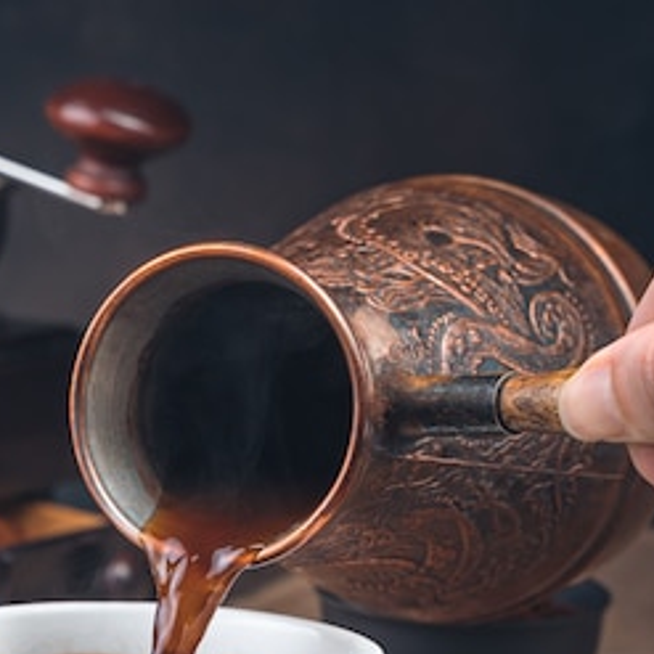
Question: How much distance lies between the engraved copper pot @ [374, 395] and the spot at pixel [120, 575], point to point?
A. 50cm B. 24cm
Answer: B

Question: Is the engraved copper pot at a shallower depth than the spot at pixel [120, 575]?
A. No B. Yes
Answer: B

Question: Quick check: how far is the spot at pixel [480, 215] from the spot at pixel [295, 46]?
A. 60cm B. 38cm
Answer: B

